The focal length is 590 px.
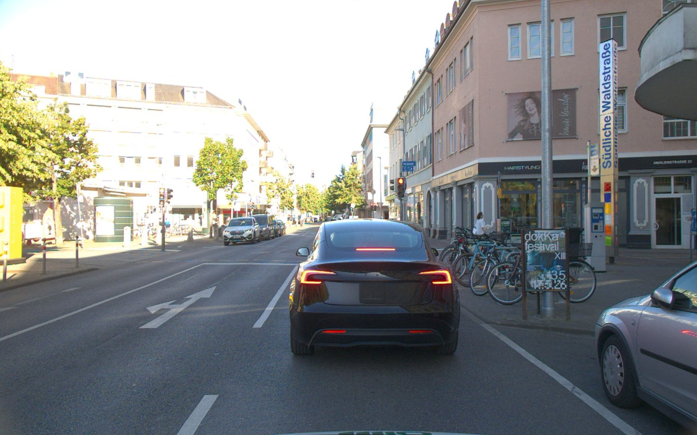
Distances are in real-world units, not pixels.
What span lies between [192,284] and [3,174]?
10877mm

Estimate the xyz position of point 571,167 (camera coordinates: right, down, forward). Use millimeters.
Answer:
(9646, -1984, 26050)

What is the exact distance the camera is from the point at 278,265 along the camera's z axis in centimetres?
1779

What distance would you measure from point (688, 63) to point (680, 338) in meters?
6.66

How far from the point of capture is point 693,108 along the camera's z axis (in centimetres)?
1314

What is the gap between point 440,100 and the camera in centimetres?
3689

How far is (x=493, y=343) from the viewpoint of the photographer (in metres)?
6.99

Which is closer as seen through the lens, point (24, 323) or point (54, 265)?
point (24, 323)

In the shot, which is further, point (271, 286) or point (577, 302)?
point (271, 286)

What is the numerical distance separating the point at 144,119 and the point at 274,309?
251 feet

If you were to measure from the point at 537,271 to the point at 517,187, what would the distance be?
2491cm

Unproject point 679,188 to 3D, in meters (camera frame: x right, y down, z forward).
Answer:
(13.96, -1.04, 25.19)

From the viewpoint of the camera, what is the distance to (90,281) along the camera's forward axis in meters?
15.2

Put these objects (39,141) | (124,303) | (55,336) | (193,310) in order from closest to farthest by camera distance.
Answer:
(55,336)
(193,310)
(124,303)
(39,141)

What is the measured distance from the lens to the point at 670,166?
24848 millimetres

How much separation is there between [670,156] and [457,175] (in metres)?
10.5

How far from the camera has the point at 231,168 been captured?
147 ft

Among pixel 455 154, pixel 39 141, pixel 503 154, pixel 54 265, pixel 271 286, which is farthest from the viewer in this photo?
pixel 455 154

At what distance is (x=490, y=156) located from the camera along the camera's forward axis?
89.5 feet

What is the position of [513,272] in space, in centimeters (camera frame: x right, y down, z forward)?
(275, 95, 1010)

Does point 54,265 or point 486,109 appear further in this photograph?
point 486,109

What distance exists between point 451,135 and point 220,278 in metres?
22.5

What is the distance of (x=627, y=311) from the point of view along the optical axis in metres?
4.77
